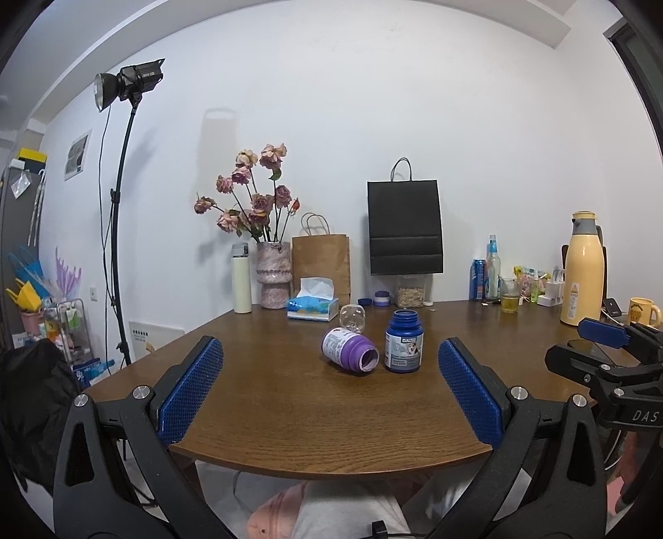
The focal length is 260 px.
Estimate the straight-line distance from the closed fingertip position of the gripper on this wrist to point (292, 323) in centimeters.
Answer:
59.4

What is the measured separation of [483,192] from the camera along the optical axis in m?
0.901

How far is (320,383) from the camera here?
0.360m

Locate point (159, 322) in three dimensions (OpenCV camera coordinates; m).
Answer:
(-0.833, 0.293, 1.035)

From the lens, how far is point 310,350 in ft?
1.631

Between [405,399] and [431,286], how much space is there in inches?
28.14

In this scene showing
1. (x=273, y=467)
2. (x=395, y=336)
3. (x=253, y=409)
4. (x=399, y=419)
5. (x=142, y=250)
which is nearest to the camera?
(x=273, y=467)

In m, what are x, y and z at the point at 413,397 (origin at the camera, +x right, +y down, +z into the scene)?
(0.116, 0.184, 0.303)

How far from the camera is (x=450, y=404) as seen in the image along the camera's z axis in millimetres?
270

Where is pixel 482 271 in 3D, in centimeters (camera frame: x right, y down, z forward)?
(60.4, 3.3, 87.7)

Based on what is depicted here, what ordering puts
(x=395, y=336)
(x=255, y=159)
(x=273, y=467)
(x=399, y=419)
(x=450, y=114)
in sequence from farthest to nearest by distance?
(x=450, y=114) > (x=255, y=159) > (x=395, y=336) > (x=399, y=419) > (x=273, y=467)

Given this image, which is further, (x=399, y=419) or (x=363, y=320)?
(x=363, y=320)

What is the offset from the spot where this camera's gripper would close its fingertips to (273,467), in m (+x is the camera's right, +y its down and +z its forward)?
(-0.052, 0.158, 0.049)

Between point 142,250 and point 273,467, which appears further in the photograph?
point 142,250

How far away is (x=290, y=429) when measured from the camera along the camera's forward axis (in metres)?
0.246

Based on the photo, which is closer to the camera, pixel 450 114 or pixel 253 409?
pixel 253 409

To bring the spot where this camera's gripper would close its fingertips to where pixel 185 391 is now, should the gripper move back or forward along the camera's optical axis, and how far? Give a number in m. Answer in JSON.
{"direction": "back", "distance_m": 0.058}

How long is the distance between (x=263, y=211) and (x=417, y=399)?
0.676m

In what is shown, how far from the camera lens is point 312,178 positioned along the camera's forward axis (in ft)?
3.126

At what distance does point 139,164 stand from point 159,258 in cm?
53.9

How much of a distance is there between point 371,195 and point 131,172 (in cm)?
125.5

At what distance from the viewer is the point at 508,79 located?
2.794ft

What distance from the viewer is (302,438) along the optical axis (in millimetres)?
230

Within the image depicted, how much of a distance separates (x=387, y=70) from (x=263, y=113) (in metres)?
0.601

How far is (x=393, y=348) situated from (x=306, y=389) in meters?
0.150

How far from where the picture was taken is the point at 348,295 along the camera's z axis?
35.36 inches

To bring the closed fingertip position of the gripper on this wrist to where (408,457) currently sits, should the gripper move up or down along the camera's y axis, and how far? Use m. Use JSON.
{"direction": "down", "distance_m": 0.156}
